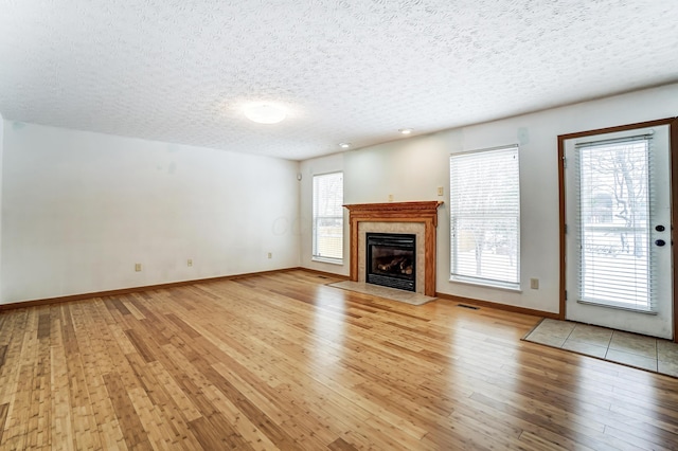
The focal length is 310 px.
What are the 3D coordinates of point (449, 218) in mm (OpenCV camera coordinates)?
(1609, -100, 4566)

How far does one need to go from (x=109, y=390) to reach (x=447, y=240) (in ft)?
13.4

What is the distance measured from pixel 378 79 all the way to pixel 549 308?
10.6 ft

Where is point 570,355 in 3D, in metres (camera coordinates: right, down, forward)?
(1.98, 1.11, 2.69)

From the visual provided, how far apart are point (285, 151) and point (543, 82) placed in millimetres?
4338

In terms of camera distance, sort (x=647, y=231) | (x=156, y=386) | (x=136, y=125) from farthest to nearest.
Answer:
1. (x=136, y=125)
2. (x=647, y=231)
3. (x=156, y=386)

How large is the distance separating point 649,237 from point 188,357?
4.46 m

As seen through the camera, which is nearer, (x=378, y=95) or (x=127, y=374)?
(x=127, y=374)

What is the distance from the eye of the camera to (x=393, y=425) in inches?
69.3

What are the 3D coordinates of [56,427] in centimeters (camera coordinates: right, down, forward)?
(-156, 112, 174)

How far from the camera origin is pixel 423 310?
398cm

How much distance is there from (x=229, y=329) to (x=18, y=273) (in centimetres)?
325

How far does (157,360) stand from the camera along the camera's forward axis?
257 cm

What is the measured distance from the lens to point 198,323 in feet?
11.4

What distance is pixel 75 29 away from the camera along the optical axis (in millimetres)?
2131

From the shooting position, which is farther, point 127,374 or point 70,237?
point 70,237

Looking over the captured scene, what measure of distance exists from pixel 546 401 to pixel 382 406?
1.04 metres

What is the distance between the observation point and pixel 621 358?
263 cm

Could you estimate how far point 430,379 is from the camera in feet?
7.41

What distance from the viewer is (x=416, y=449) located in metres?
1.57

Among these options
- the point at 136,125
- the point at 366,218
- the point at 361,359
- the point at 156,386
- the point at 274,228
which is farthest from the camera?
the point at 274,228

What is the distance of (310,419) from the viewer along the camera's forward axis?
181cm
